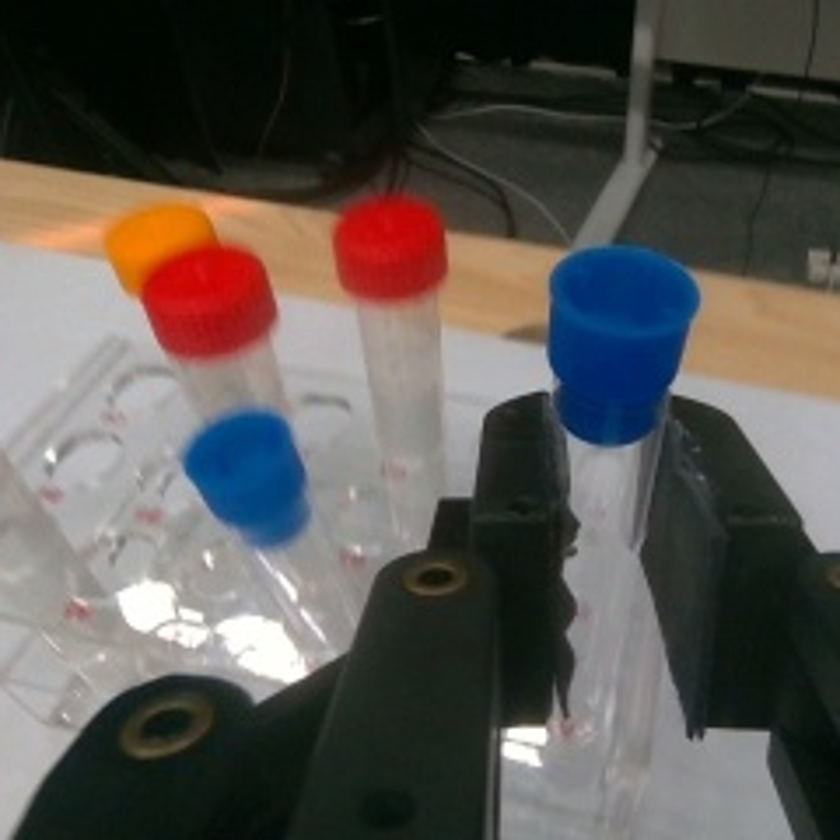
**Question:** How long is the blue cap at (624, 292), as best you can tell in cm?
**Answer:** 2.0 centimetres

